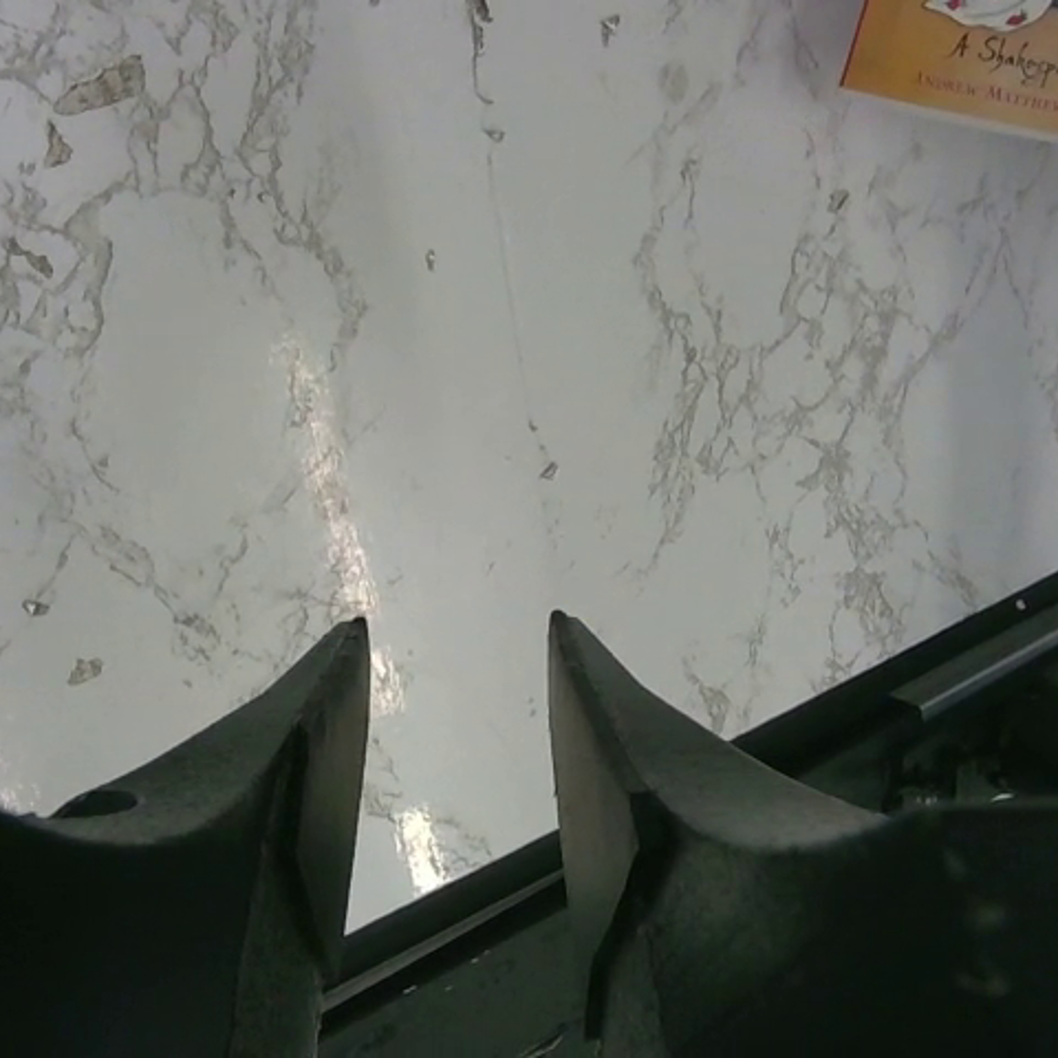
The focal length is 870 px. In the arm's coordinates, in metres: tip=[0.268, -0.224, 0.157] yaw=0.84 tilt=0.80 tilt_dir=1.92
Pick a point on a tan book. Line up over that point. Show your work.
Tan book: at (1017, 67)
Going straight down, the gripper lands at: (262, 510)
Offset right in the picture ≈ 0.238 m
Offset up in the picture ≈ 0.142 m
Picture right, in the arm's axes = (cos(yaw), sin(yaw)) = (cos(0.84), sin(0.84)) = (0.667, 0.745)
Picture up, in the arm's axes = (-sin(yaw), cos(yaw)) = (-0.745, 0.667)
Move = offset right × picture right + offset up × picture up = 0.238 × (0.667, 0.745) + 0.142 × (-0.745, 0.667) = (0.053, 0.272) m
New position = tip + move = (0.268, -0.224) + (0.053, 0.272) = (0.321, 0.048) m
Distance to move = √(0.053² + 0.272²) = 0.277 m
Already lined up (within 0.02 m)? 0.277 ≥ 0.02, so no
